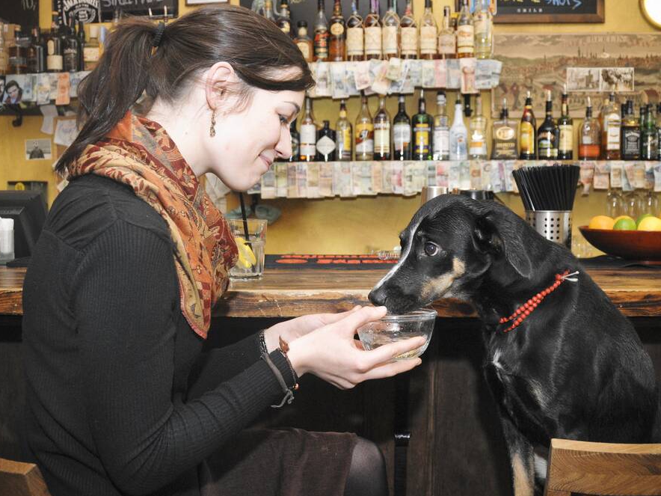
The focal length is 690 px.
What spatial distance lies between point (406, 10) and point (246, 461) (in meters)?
2.97

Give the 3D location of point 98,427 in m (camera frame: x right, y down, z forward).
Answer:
(-0.30, 0.23, 0.88)

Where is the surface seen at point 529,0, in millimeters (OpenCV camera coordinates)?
(1125, -1398, 3865)

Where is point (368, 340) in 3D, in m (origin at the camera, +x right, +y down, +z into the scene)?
(0.07, 0.16, 1.20)

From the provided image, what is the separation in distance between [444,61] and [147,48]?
97.8 inches

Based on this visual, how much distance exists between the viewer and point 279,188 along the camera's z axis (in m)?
3.57

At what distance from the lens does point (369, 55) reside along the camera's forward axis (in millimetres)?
3626

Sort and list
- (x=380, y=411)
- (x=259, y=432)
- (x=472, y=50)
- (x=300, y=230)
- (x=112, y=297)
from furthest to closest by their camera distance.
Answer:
(x=300, y=230)
(x=472, y=50)
(x=380, y=411)
(x=259, y=432)
(x=112, y=297)

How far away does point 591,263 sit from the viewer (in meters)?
2.14

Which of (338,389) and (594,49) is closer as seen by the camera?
(338,389)

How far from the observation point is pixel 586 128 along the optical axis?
3743mm

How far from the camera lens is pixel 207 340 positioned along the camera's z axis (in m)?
1.81

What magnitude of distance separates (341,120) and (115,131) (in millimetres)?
2825

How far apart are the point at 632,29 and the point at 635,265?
239 cm

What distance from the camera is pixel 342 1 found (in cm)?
389

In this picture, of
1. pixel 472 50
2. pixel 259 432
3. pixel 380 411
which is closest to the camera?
pixel 259 432

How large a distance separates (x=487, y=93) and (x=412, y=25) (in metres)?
0.66

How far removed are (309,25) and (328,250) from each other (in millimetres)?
1309

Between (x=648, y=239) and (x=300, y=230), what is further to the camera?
(x=300, y=230)

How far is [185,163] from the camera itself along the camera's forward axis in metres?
1.11

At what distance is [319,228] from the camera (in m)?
4.12

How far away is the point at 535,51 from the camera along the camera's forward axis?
391cm

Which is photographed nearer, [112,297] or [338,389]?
[112,297]
